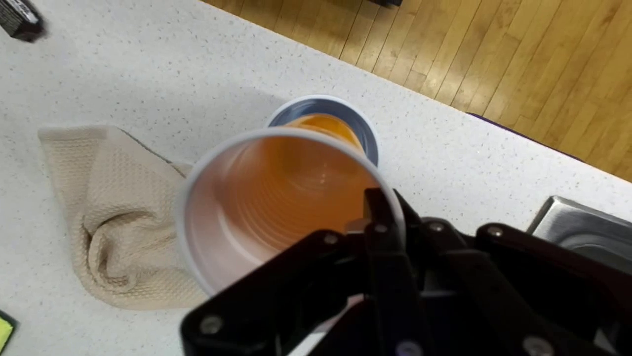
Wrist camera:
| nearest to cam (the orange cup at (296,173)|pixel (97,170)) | orange cup at (296,173) |
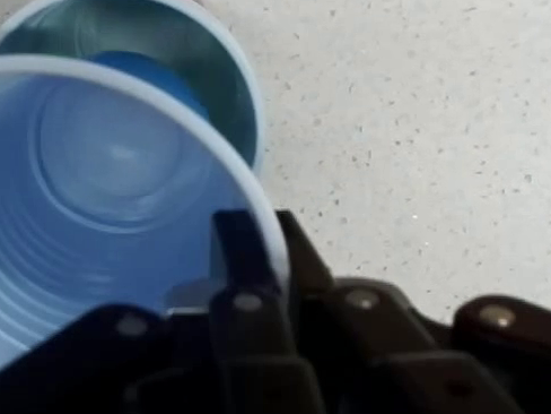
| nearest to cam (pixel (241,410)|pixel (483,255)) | pixel (241,410) |
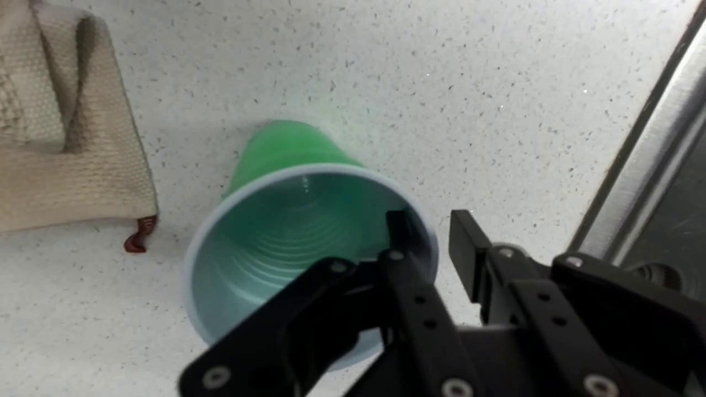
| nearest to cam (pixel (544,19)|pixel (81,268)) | pixel (544,19) |
